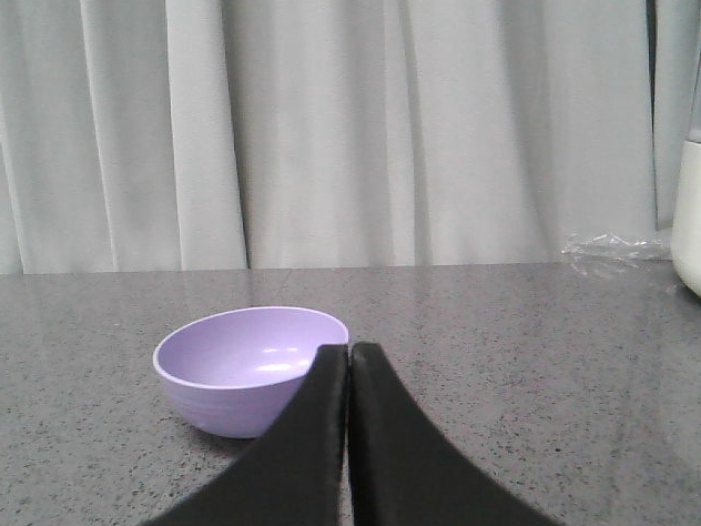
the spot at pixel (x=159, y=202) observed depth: 77.1 cm
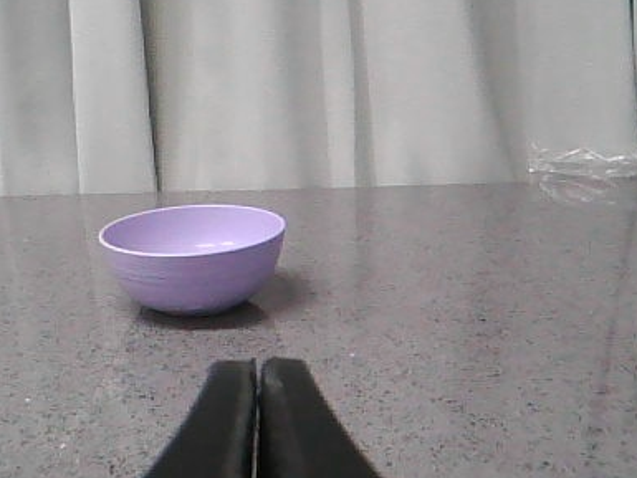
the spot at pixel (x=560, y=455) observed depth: 39.9 cm
